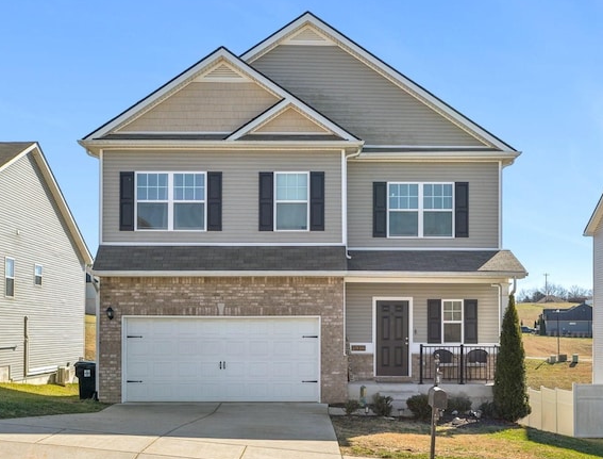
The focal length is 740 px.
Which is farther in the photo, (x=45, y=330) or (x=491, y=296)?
(x=45, y=330)

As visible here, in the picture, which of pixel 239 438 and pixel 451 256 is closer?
pixel 239 438

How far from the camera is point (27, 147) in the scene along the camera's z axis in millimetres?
25291

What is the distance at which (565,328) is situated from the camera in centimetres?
6932

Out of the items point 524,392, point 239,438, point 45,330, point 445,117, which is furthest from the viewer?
point 45,330

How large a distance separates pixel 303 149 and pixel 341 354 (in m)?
5.01

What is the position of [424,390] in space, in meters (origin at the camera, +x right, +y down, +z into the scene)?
(2.96, 3.85, 17.69)

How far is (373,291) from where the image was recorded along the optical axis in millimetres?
19592

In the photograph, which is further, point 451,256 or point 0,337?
point 0,337

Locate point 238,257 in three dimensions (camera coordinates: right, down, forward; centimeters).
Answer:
(-150, 66, 1775)

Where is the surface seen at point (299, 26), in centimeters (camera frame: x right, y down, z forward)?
(-6, -561, 2058)

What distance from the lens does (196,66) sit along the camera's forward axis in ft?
60.2

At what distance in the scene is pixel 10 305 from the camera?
79.3 ft

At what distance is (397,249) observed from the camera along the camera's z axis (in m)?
19.6

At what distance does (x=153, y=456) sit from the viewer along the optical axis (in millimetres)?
10980

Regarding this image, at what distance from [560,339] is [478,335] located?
157ft

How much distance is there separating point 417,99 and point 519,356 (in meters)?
7.52

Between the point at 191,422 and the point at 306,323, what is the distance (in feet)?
14.2

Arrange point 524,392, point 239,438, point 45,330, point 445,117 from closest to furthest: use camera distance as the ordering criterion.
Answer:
point 239,438 → point 524,392 → point 445,117 → point 45,330

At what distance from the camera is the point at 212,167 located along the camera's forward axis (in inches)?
717

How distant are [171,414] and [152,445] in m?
3.83

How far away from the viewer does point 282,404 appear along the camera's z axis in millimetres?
17487

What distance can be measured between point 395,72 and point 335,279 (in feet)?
21.0
